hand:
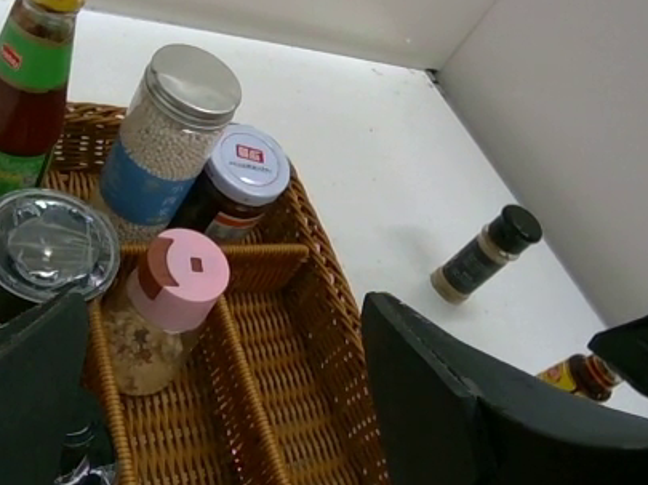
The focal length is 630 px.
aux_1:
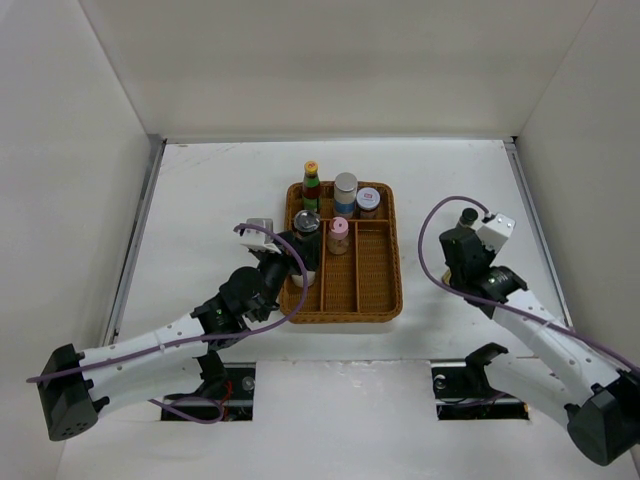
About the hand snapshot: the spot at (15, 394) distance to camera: 10 centimeters
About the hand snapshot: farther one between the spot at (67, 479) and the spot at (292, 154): The spot at (292, 154)
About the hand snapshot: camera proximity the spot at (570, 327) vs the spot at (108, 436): The spot at (108, 436)
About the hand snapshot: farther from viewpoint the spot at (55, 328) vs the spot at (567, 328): The spot at (567, 328)
